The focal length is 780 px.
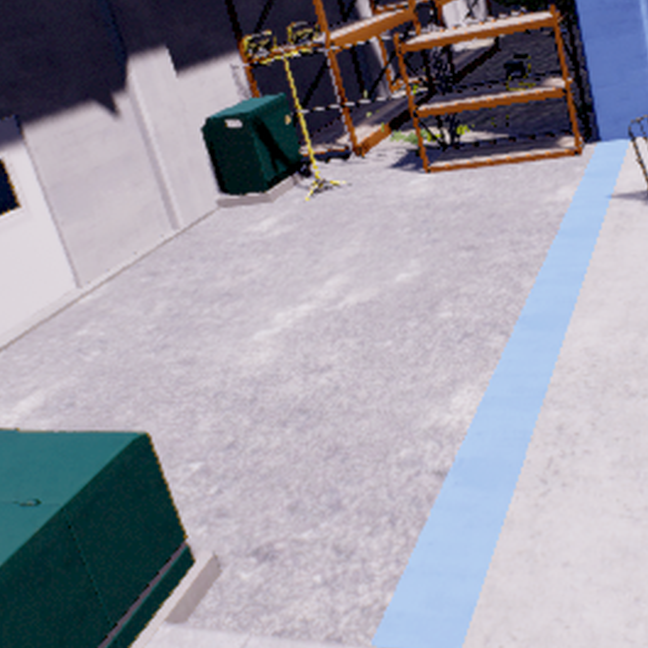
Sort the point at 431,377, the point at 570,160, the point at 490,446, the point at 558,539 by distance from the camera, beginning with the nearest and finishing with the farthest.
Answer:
the point at 558,539, the point at 490,446, the point at 431,377, the point at 570,160

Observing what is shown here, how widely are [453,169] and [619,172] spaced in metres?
3.00

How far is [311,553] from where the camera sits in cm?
540

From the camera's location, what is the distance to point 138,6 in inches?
473

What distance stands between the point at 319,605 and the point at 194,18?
11.2 m

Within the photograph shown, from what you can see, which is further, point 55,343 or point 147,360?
point 55,343

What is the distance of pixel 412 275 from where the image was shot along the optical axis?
8860 millimetres

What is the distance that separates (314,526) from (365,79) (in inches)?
597

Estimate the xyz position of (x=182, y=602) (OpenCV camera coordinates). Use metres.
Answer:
(-0.76, 1.54, 5.23)

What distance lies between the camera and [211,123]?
13.1 meters

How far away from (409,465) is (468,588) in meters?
1.30

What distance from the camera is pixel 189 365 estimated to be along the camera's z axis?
8.44m

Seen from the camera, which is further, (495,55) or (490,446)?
(495,55)

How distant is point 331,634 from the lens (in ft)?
15.7

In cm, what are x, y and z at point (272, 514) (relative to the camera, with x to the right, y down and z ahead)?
(-29, 123, 588)

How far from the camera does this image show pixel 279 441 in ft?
21.9

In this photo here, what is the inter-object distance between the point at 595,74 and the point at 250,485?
26.1 ft

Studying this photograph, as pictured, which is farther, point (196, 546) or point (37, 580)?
point (196, 546)

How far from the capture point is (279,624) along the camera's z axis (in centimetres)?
498

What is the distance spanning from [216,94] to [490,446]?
1019cm

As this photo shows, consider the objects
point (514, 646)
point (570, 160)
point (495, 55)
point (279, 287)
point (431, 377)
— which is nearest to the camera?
point (514, 646)

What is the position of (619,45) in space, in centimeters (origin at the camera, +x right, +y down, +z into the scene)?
(431, -404, 1037)

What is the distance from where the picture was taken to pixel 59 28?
11064 mm
